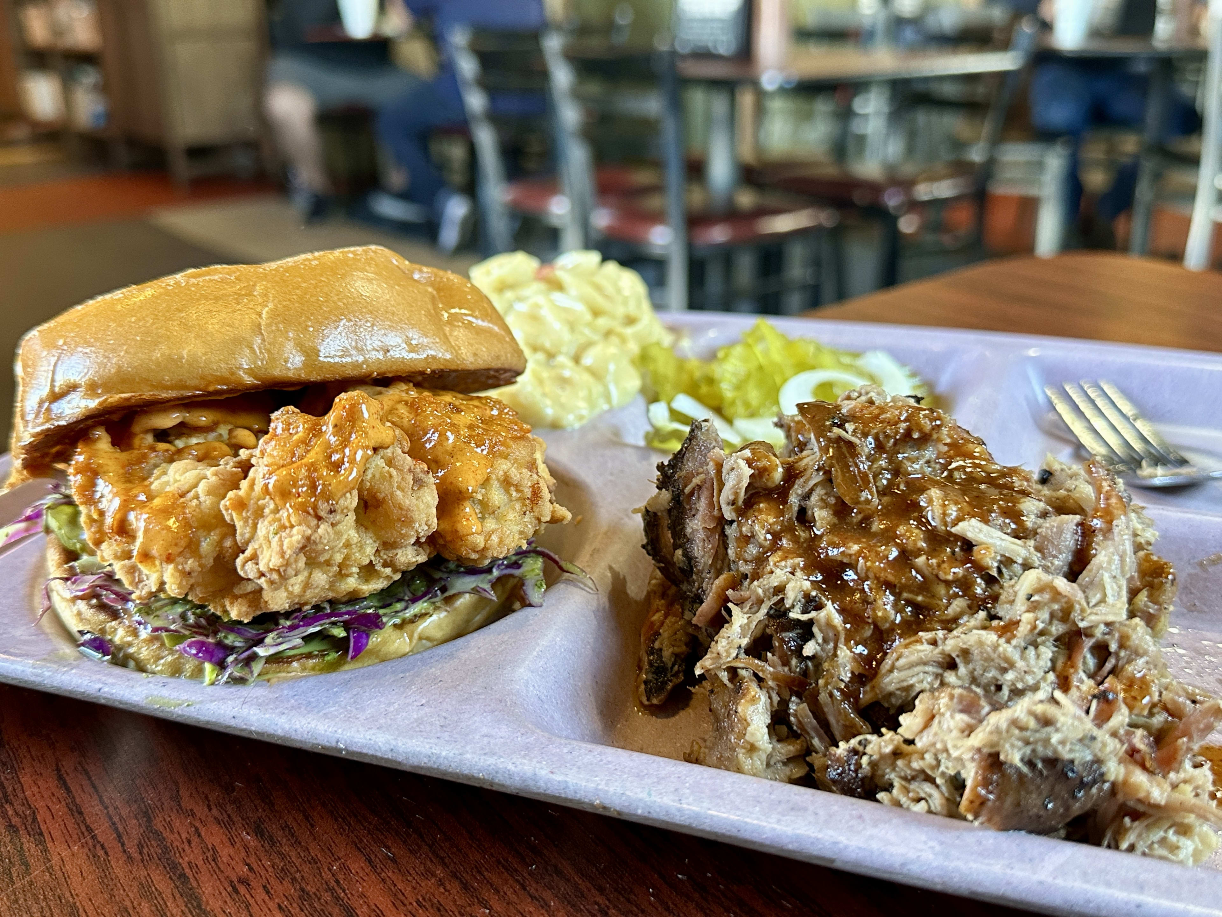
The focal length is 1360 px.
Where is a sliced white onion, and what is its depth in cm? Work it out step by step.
Pixel: (811, 383)
Edges: (777, 397), (871, 379)
Apparent size = sqrt((871 - 777)^2 + (397 - 379)^2) = 96 px
Physical size ≈ 3.1 cm
Distance from the camera = focal length * physical size / apparent size = 1360 * 3.1 / 96 = 43.9 cm
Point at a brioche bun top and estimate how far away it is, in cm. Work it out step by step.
Pixel: (252, 341)
Edges: (17, 378), (490, 305)
Apparent size = sqrt((490 - 17)^2 + (378 - 305)^2) = 479 px
Physical size ≈ 11.2 cm
Distance from the camera = focal length * physical size / apparent size = 1360 * 11.2 / 479 = 31.8 cm
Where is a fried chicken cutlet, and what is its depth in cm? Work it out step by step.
Pixel: (308, 494)
Edges: (81, 512), (550, 476)
Apparent size = sqrt((550 - 81)^2 + (512 - 476)^2) = 470 px
Physical size ≈ 10.2 cm
Distance from the camera = focal length * physical size / apparent size = 1360 * 10.2 / 470 = 29.5 cm
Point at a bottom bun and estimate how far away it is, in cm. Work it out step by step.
Pixel: (182, 665)
Edges: (61, 621), (505, 614)
Apparent size = sqrt((505 - 61)^2 + (621 - 614)^2) = 444 px
Physical size ≈ 10.1 cm
Distance from the camera = focal length * physical size / apparent size = 1360 * 10.1 / 444 = 30.9 cm
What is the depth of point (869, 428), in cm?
30.9
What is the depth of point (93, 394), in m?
0.309
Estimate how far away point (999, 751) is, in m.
0.246
